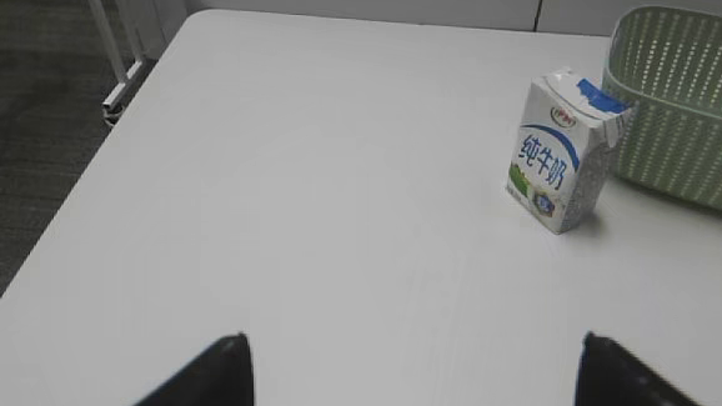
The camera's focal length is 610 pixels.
Operator: Tell me how much farther the gripper must advance to line up with the basket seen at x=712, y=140.
Robot: approx. 0.340 m
Operator: teleop check: sideways distance from claw to the basket?
Robot: right 0.220 m
